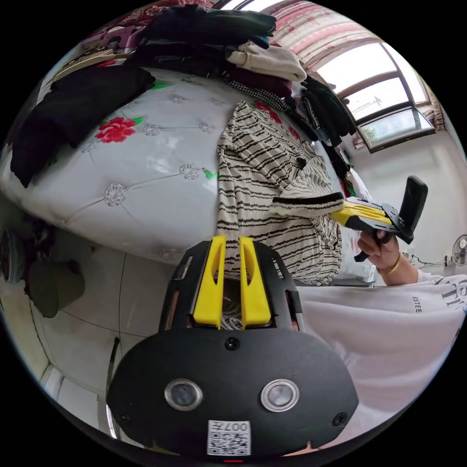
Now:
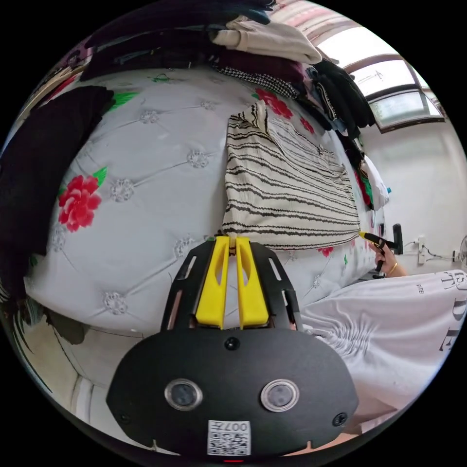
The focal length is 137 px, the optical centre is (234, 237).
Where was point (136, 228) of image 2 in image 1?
[155, 151]
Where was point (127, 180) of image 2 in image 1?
[156, 127]
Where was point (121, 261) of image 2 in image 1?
[135, 166]
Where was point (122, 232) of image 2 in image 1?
[144, 150]
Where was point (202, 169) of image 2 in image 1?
[208, 134]
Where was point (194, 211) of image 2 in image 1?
[198, 153]
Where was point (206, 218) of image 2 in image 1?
[206, 158]
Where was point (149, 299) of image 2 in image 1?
[145, 197]
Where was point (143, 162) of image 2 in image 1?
[169, 121]
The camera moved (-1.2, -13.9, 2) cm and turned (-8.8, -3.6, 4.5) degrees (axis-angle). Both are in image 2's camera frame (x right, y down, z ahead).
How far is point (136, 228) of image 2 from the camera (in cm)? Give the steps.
Match in image 1: (155, 151)
Lens distortion: too large to triangulate
Depth by eye ≈ 13.4 cm
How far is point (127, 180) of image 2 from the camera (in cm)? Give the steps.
Match in image 1: (156, 127)
Lens distortion: too large to triangulate
Depth by eye ≈ 12.9 cm
